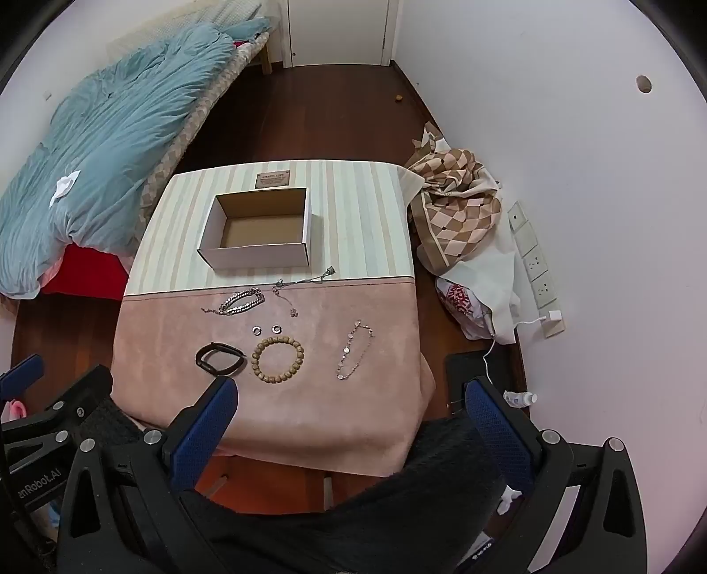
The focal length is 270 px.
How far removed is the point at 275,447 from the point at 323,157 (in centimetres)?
123.9

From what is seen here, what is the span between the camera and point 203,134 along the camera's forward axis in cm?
127.2

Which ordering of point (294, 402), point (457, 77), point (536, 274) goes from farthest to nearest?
point (457, 77)
point (536, 274)
point (294, 402)

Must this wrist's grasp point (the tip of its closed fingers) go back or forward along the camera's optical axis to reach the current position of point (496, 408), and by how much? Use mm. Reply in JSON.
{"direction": "back", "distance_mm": 48}

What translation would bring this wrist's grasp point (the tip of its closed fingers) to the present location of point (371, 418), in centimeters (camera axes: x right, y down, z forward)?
(2.8, 13.5, 24.2)

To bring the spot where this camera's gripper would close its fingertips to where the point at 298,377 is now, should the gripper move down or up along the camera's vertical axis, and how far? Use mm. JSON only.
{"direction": "down", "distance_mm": 78}

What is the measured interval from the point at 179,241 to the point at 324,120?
4.166 feet

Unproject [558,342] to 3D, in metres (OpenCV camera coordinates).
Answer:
(0.584, 0.118, 0.601)

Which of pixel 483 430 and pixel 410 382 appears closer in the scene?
pixel 483 430

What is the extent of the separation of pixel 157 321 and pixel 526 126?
1091mm

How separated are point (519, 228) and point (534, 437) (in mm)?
892

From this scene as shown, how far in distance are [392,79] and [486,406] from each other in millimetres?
2385

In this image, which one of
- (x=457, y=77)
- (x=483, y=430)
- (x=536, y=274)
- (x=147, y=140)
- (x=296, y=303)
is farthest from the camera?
(x=457, y=77)

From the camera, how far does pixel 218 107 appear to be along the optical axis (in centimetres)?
140.6

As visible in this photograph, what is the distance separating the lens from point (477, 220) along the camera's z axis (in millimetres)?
775

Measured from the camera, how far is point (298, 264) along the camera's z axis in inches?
17.71

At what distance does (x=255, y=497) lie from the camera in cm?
65.2

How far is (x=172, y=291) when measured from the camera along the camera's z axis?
42.8 centimetres

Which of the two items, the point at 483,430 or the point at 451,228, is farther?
the point at 451,228

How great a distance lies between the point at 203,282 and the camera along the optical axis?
1.436 ft

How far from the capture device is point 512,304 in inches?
29.03

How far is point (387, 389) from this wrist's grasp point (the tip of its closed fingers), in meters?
0.28

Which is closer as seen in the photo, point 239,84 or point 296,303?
point 296,303

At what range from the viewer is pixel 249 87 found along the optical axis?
5.008 feet

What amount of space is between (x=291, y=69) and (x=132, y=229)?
7.109ft

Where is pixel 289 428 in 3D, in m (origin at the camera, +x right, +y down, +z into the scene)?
(-0.091, 0.187, 0.359)

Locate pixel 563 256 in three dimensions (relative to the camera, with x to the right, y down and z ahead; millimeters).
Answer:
(574, -120, 568)
